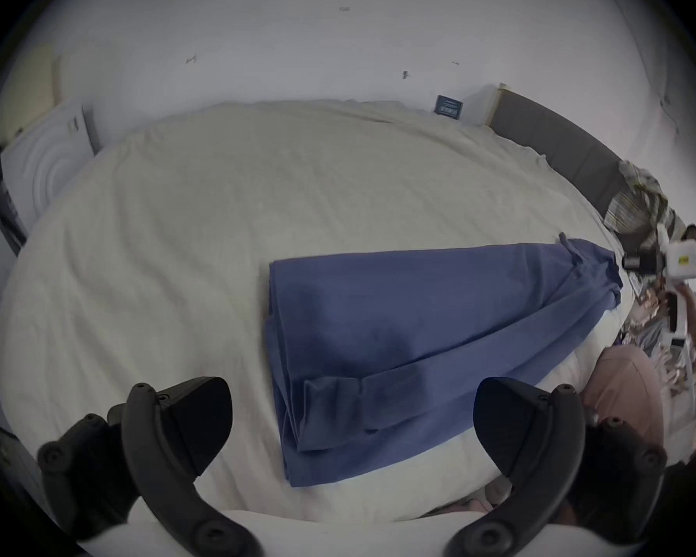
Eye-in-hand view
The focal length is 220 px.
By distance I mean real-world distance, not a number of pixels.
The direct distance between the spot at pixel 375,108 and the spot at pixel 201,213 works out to 82.9 centimeters.
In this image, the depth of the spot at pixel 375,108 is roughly 71.9 centimeters.
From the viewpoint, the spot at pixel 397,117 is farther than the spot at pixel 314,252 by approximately 41.1 centimeters.
